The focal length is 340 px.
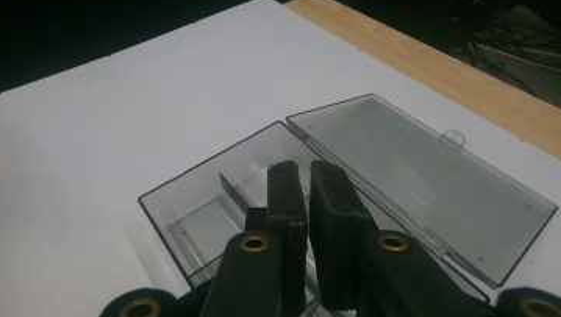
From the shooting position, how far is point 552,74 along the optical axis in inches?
58.12

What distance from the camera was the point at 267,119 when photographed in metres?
0.344

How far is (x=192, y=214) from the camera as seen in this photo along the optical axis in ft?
0.881

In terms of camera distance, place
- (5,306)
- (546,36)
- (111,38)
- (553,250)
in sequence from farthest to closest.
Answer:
(546,36)
(111,38)
(553,250)
(5,306)

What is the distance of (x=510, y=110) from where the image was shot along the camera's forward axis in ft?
1.212

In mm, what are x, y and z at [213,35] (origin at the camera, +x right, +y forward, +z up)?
(-91, 457, 166)

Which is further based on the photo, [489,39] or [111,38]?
[489,39]

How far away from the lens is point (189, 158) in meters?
0.311

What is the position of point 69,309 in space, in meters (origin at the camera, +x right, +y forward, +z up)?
(-0.143, 0.220, -0.103)

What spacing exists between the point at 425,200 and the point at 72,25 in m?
0.486

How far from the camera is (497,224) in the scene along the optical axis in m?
0.258

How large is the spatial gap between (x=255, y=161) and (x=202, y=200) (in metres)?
0.054

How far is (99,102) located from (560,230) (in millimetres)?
437

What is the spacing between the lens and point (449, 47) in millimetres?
1621

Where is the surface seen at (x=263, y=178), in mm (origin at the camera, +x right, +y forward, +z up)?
(-15, 291, -18)

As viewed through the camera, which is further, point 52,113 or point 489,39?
point 489,39

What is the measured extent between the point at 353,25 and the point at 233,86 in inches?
8.97

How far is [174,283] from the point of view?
0.233m

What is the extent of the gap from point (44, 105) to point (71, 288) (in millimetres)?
232

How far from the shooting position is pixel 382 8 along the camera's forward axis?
4.674 ft

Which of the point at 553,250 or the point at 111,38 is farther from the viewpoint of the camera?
the point at 111,38

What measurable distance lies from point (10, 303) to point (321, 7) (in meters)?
0.530

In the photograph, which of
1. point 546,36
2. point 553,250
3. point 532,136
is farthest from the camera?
point 546,36
